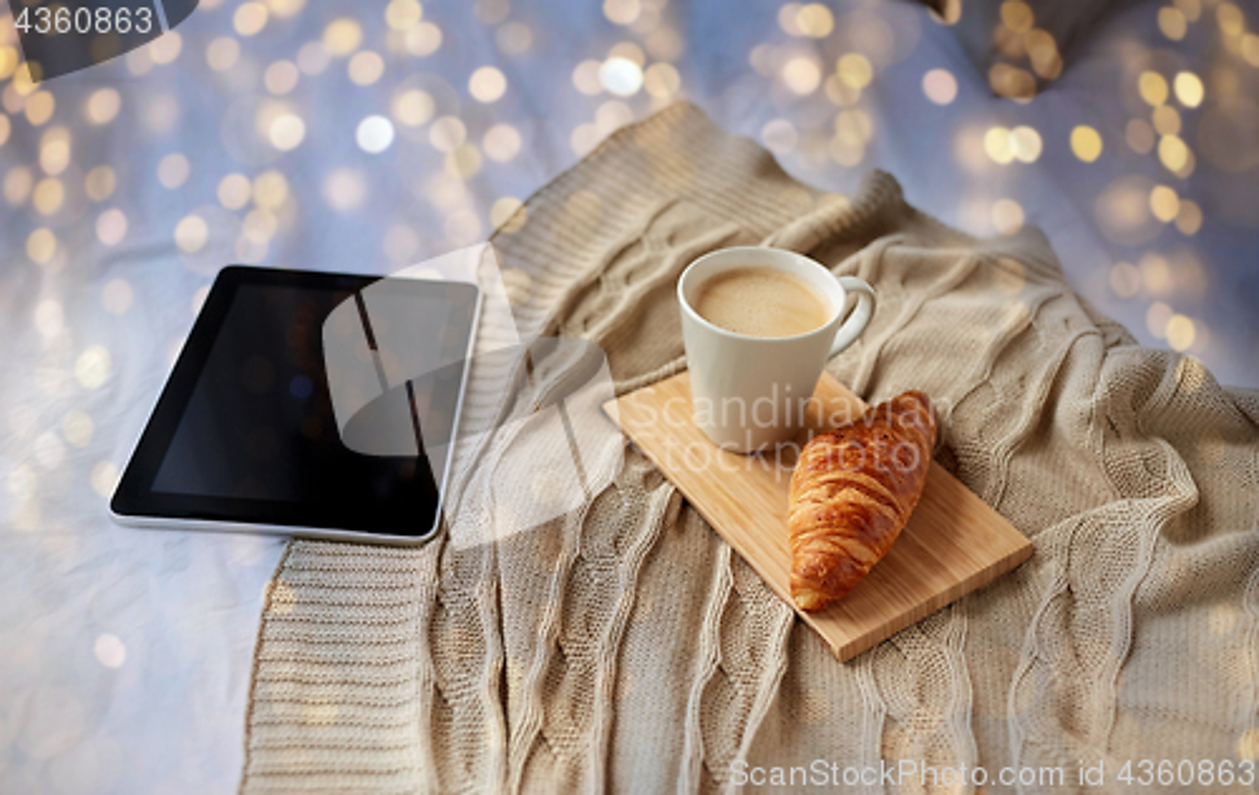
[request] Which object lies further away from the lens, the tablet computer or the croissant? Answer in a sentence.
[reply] For the tablet computer versus the croissant, the deeper object is the tablet computer.
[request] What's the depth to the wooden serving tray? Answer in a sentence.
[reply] Measured from the camera, the wooden serving tray is 28.1 in away.
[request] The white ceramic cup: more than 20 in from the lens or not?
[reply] yes
